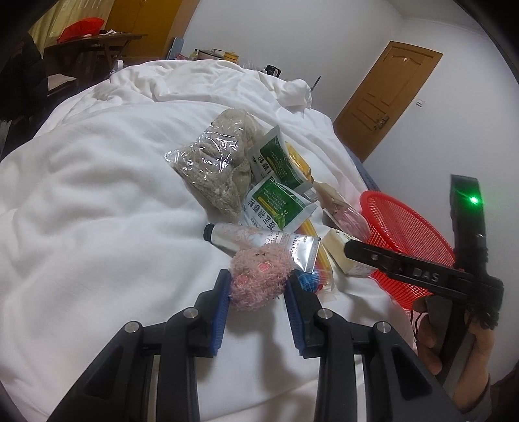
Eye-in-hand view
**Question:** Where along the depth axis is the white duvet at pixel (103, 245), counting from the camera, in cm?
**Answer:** 10.4 centimeters.

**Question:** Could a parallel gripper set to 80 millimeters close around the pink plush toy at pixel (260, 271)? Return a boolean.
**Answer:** True

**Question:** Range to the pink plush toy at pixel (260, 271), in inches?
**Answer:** 4.4 inches.

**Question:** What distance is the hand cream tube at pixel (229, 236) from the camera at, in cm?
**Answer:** 17.3 centimeters.

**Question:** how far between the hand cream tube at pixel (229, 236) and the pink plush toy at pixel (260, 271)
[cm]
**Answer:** 6.9 centimeters.

